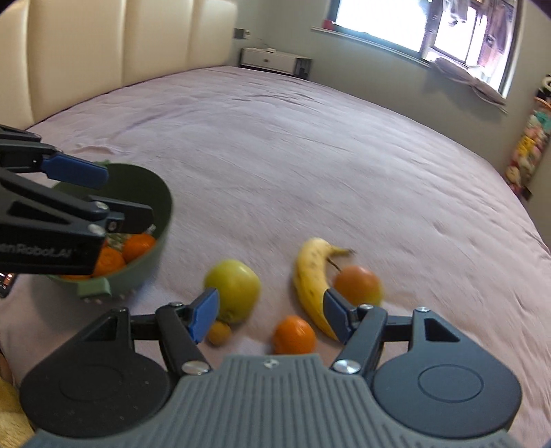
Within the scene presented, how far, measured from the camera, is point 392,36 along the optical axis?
1.592 meters

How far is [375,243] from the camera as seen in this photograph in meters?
0.392

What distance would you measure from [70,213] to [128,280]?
0.535ft

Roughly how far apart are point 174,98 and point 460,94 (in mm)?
2157

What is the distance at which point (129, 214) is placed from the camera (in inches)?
4.83

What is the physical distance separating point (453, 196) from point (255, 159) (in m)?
0.558

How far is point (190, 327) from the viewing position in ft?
0.303

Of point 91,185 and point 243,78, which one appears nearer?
point 91,185

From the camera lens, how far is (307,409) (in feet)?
0.142

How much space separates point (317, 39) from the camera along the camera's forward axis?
176.1 cm

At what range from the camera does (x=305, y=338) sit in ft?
0.751

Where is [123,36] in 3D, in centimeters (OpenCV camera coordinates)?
(-64.1, -84.6, 72.8)

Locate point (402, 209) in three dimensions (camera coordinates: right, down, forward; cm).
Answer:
(26.8, -4.8, 48.5)

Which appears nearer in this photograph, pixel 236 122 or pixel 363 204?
pixel 363 204

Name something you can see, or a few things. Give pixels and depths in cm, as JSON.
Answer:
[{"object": "green apple", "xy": [232, 286], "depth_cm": 24.4}, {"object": "small brownish fruit", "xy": [219, 333], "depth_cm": 23.6}, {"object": "dark green bowl", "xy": [137, 185], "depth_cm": 31.8}, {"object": "reddish-orange fruit", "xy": [358, 282], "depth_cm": 27.2}, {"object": "banana", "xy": [310, 278], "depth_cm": 28.5}]

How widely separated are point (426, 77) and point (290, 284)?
2224 millimetres

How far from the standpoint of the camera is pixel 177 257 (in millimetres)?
316

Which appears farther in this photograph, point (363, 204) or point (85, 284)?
point (363, 204)
